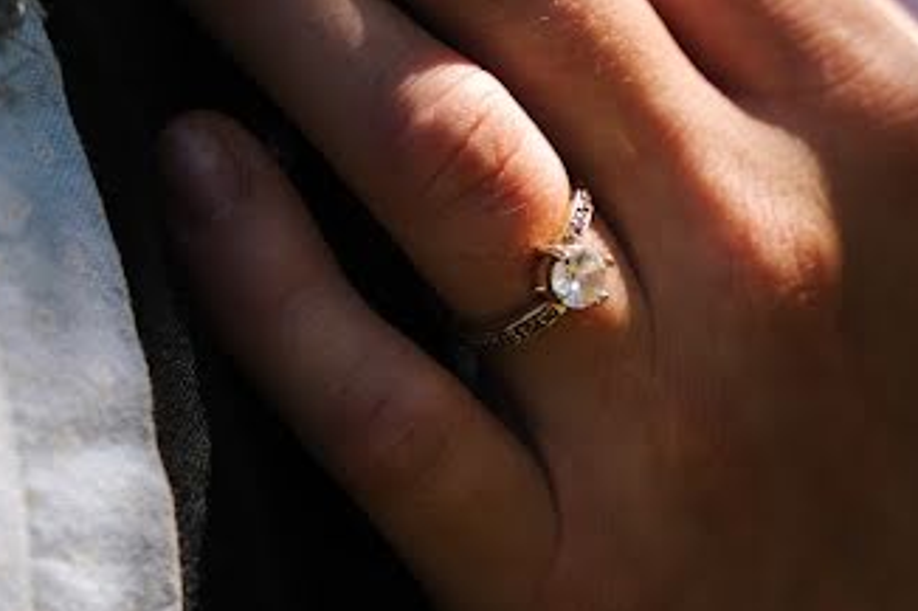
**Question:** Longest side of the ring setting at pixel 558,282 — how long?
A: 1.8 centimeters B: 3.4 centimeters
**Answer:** A

